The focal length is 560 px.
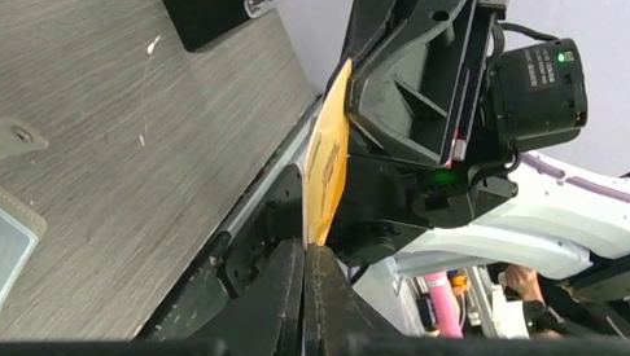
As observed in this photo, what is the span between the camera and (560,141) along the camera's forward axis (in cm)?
36.3

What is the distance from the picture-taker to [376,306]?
29.54 inches

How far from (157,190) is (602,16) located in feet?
1.795

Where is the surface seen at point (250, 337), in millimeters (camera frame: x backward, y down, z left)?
(-82, 24, 9)

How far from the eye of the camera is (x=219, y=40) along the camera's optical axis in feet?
1.637

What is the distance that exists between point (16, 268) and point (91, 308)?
0.064 metres

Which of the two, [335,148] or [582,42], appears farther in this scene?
[582,42]

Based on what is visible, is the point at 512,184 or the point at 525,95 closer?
the point at 525,95

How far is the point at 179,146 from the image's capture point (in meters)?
0.448

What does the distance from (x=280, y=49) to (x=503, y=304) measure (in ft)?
3.519

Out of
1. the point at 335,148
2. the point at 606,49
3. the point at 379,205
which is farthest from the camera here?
the point at 606,49

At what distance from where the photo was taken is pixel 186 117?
46.6 centimetres

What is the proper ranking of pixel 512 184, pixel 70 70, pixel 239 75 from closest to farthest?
pixel 70 70 → pixel 512 184 → pixel 239 75

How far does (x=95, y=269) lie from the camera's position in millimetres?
339

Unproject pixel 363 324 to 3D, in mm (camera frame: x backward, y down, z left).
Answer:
(-87, 23, -8)

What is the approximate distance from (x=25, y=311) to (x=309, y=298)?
0.805 feet

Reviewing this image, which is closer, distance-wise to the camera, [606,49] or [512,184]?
[512,184]

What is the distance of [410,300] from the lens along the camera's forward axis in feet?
2.938

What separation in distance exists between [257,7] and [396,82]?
0.924 ft

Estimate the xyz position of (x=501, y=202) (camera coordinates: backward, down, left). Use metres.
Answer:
(-0.404, 0.018, -0.134)

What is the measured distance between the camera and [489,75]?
1.110 feet

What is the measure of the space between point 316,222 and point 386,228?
10.70 inches

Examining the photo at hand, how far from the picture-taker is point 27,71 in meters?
0.331
